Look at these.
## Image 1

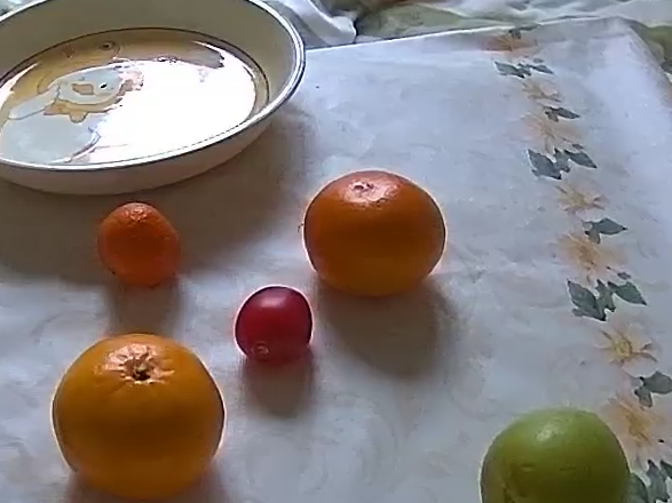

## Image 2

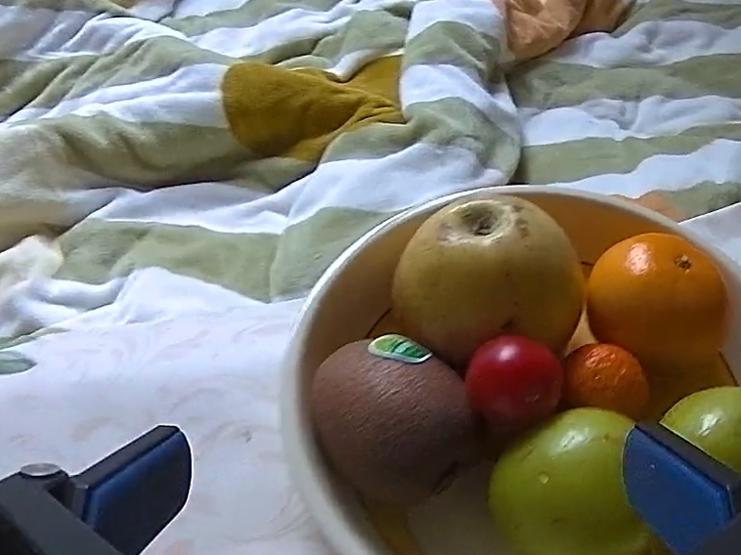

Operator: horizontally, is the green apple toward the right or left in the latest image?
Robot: right
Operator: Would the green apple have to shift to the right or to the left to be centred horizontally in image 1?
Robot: left
